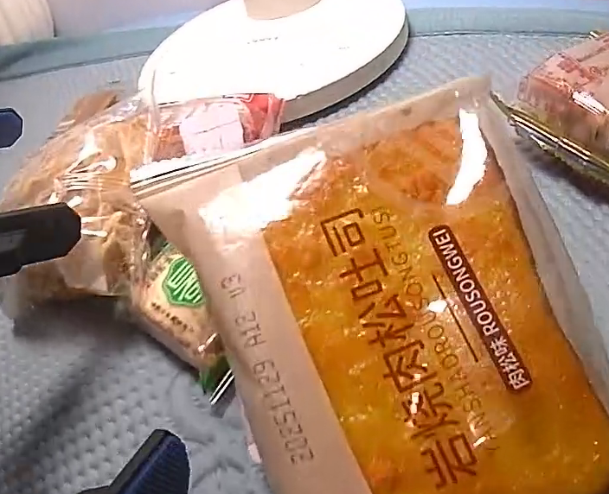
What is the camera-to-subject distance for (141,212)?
179mm

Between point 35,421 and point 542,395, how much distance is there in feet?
0.564

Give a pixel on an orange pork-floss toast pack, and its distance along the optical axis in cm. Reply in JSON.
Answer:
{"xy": [400, 340], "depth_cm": 11.0}

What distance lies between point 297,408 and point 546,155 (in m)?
0.148

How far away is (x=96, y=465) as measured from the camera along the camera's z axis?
158 mm

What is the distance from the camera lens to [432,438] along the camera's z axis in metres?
0.102

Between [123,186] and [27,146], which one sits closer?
[123,186]

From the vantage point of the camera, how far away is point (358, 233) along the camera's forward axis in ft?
0.392

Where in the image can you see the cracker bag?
[80, 202]

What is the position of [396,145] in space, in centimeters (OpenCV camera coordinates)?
(2.2, -2.5, 12.6)

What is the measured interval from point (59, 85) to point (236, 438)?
321 millimetres

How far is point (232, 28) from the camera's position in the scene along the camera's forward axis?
304 millimetres

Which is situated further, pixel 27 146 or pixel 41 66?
pixel 41 66

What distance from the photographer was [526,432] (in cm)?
10.1

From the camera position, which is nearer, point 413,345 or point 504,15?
point 413,345

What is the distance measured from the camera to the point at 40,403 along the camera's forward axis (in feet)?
0.589

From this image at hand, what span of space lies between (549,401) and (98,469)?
140 mm

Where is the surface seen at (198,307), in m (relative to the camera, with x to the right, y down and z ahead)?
(-0.034, 0.018, 0.166)

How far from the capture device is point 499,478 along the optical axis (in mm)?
98
